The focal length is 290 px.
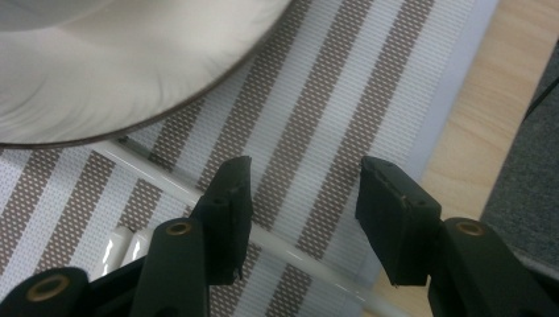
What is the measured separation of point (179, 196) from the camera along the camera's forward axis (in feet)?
0.374

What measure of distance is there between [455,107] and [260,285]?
0.387ft

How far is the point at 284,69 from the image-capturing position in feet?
0.383

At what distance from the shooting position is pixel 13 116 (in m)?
0.097

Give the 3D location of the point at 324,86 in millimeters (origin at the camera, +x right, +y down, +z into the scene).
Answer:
(19, -29, 116)

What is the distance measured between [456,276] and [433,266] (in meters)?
0.012

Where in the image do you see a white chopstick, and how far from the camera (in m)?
(158, 175), 0.114 m

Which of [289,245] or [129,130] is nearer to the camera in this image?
[129,130]

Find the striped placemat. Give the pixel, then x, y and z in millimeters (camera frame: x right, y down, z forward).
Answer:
(343, 99), at (26, -24, 115)

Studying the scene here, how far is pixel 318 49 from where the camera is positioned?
11.7cm

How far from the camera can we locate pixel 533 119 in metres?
0.746

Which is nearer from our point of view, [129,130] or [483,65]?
[129,130]

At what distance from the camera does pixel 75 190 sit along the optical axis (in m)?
0.116

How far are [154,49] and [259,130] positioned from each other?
5.1 centimetres

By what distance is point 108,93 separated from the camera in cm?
10.8

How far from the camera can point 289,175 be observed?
114 mm

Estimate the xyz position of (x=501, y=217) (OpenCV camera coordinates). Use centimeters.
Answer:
(57.4, 15.1, 73.3)

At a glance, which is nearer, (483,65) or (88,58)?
(88,58)

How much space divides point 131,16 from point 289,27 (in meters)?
0.063
